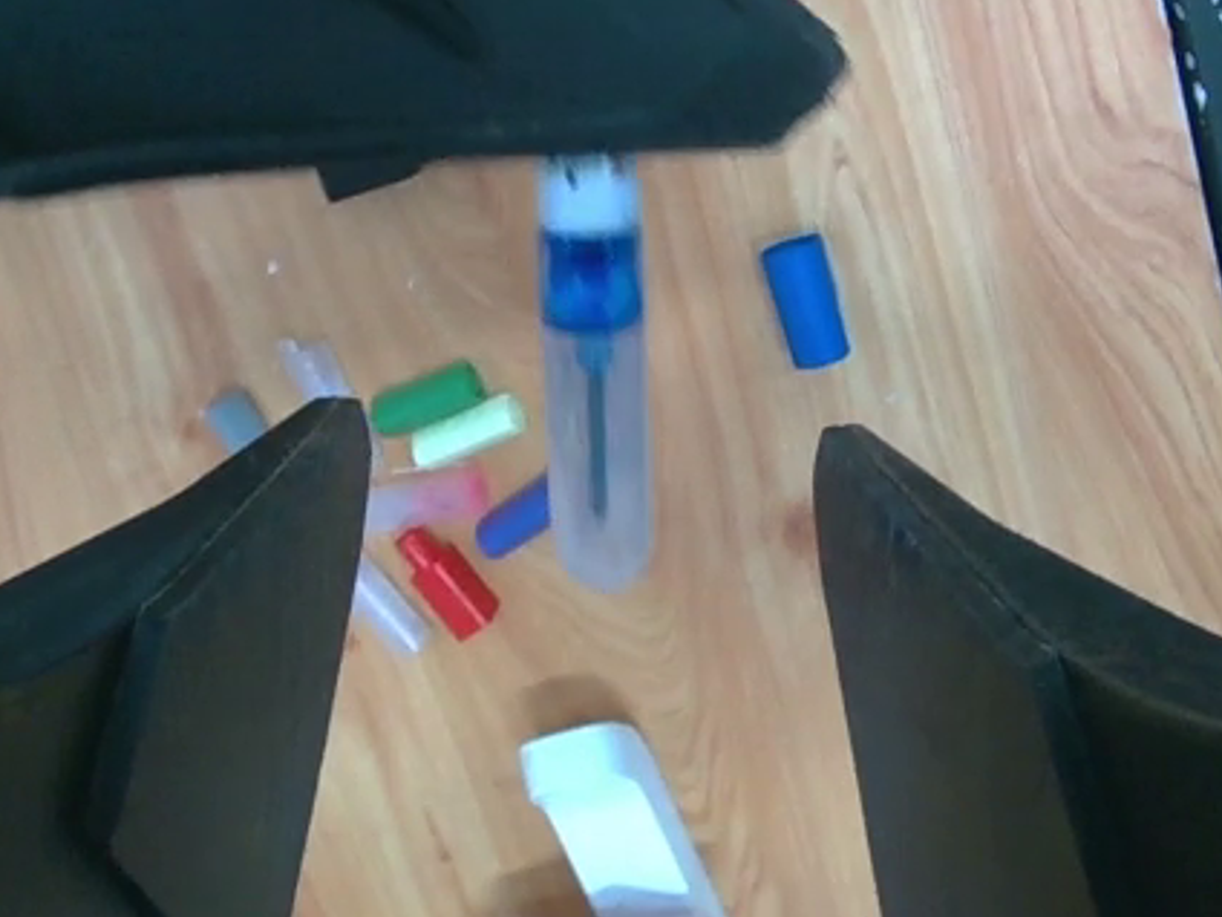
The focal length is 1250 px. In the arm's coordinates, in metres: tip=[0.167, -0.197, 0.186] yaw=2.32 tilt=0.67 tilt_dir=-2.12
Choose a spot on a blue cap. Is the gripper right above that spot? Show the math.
Blue cap: pixel (799, 284)
Spot straight below the gripper: (735, 203)
Offset right in the picture ≈ 0.018 m
Offset up in the picture ≈ -0.017 m
Picture right, in the arm's axes = (cos(yaw), sin(yaw)) = (cos(2.32), sin(2.32)) = (-0.681, 0.732)
Picture up, in the arm's axes = (-sin(yaw), cos(yaw)) = (-0.732, -0.681)
Move = offset right * picture right + offset up * picture up = 0.018 * (-0.681, 0.732) + (-0.017) * (-0.732, -0.681) = (0.000, 0.025) m
New position = tip + move = (0.167, -0.197) + (0.000, 0.025) = (0.167, -0.172) m
Length of the move = sqrt(0.000^2 + 0.025^2) = 0.025 m
Lined up (within 0.02 m)? 0.025 >= 0.02, so no
